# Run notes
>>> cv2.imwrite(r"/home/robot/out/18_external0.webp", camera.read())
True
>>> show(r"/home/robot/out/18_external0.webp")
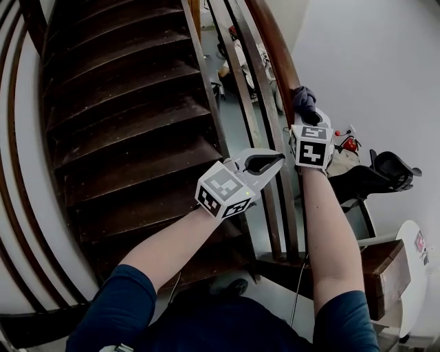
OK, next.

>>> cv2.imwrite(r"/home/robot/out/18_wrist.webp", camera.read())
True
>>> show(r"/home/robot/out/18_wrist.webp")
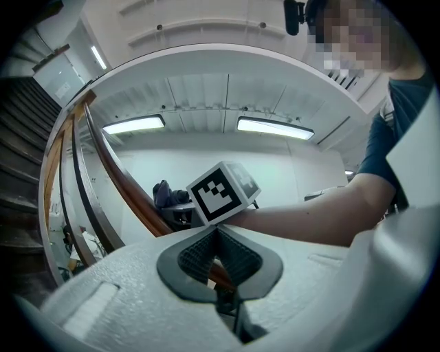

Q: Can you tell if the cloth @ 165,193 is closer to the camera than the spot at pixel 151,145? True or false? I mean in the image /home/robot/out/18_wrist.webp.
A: true
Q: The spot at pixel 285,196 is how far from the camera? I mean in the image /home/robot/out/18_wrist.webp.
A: approximately 5.0 ft
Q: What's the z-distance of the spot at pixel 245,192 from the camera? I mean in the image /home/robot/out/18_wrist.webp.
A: approximately 0.4 ft
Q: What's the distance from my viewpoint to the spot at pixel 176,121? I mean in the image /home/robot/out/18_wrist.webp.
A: approximately 5.2 ft
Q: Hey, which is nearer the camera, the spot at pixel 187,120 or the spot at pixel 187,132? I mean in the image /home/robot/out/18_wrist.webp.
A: the spot at pixel 187,120
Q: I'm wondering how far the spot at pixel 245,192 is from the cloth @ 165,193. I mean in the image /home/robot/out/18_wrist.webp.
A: approximately 0.6 ft
